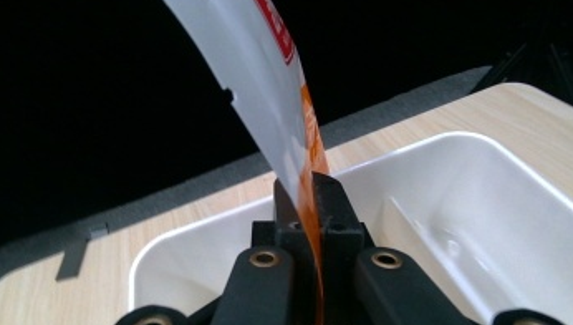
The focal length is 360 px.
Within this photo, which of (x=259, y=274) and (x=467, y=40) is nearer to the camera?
(x=259, y=274)

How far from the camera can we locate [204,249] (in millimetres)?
236

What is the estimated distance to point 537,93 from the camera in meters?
0.402

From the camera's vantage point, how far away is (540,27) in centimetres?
107.1

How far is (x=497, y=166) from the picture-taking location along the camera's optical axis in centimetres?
23.0

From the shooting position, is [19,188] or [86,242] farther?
[19,188]

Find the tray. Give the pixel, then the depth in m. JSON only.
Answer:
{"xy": [499, 169], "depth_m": 0.230}

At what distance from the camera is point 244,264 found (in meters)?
0.070

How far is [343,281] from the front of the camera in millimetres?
79

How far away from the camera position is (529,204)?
0.701 ft

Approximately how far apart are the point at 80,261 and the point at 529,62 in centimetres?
126.1

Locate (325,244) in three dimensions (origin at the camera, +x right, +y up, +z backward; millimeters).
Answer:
(8, -18, -78)

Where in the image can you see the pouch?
(265, 75)

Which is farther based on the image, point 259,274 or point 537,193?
point 537,193

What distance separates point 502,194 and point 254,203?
15.7 centimetres

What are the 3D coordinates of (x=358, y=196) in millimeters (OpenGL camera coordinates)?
(49, -23, -248)

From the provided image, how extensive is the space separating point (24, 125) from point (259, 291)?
110.3 centimetres

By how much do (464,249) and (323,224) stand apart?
236 mm

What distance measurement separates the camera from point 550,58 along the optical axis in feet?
3.535
